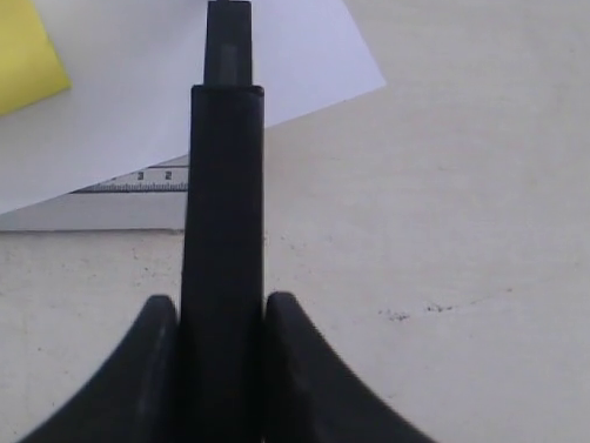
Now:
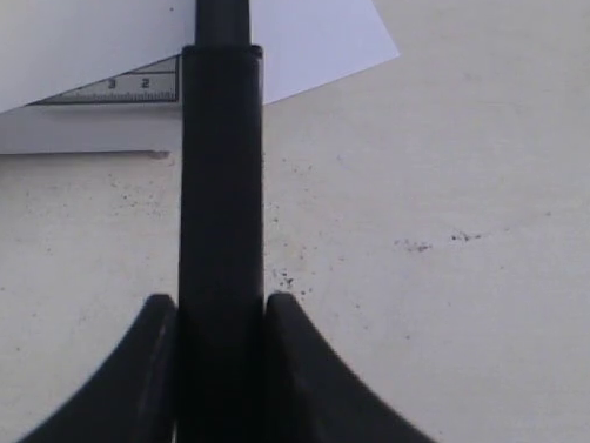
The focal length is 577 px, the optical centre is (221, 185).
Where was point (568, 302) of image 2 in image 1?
[529, 367]
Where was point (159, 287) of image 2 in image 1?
hidden
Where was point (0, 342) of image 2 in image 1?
[36, 396]
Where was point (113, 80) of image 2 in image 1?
[141, 172]
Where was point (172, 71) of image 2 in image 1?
[189, 166]
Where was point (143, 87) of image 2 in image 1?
[166, 179]
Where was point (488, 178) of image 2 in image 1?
[458, 256]
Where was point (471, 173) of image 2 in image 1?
[444, 252]
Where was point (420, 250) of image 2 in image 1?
[400, 320]
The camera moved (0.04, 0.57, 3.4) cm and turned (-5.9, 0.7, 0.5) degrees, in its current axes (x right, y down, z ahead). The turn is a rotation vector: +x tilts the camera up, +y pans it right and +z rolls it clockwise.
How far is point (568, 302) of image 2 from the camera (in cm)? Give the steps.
In image 1: (529, 367)
Lens distortion: small
Without the rotation = (529, 367) rotated by (5.9, -0.7, -0.5) degrees = (513, 300)
Parallax in x = 513 - 568 = -55 px
Pixels from centre = 513 - 221 = 292 px
Depth = (focal length · move right - pixels from centre · move ahead) / parallax = (577 · 0.04 - 292 · 3.4) / (-55) = (23.08 - 992.8) / (-55) = -969.72 / (-55) = 17.6 cm
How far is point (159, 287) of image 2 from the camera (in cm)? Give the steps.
In image 1: hidden, so can't triangulate
Depth ≈ 18.8 cm
